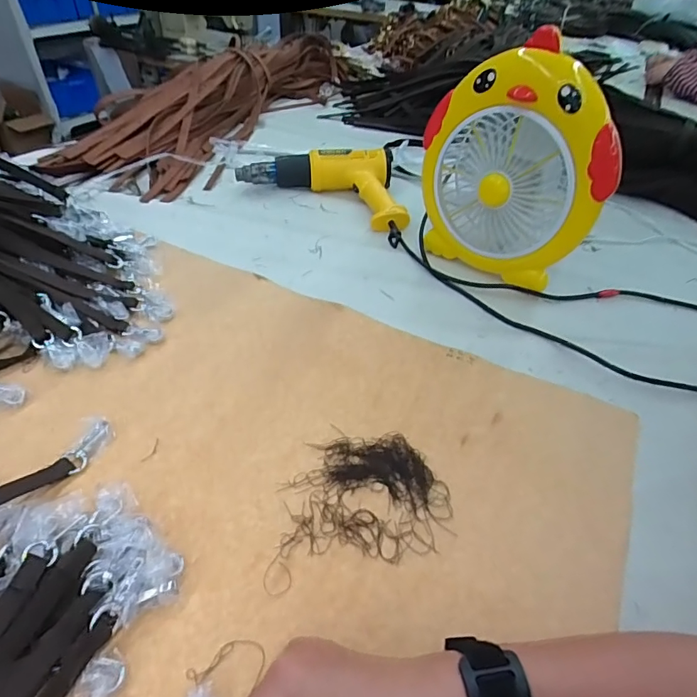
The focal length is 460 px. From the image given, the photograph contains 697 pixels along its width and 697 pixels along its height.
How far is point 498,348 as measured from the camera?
1.843 ft

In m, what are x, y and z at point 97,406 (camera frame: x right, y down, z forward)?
(-0.262, 0.061, 0.481)

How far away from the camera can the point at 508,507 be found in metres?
0.411

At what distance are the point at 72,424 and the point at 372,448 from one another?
0.991ft

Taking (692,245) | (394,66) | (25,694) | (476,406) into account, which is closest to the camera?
(25,694)

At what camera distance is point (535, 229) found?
585 millimetres

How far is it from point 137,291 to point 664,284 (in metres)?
0.833

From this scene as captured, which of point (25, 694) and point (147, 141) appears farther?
point (147, 141)

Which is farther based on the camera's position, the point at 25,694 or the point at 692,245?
the point at 692,245

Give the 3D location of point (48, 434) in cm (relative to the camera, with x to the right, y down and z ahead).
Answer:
(-29.5, 8.5, 45.2)

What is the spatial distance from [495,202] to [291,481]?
42.1cm

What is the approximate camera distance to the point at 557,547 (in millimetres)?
385

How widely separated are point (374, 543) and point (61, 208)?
615mm

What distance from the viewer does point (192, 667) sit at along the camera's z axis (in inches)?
12.48

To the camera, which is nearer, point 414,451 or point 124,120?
point 414,451

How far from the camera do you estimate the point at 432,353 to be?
54.9cm

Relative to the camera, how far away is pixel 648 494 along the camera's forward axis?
424mm

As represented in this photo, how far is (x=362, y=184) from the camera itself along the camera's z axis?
799 millimetres

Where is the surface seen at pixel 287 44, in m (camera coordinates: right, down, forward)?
(-0.168, -0.843, 1.274)

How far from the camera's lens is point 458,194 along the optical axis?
27.60 inches

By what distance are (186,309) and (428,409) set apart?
33.3cm

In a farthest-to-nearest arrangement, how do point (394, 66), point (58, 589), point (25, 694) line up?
point (394, 66), point (58, 589), point (25, 694)

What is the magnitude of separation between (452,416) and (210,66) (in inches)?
38.91
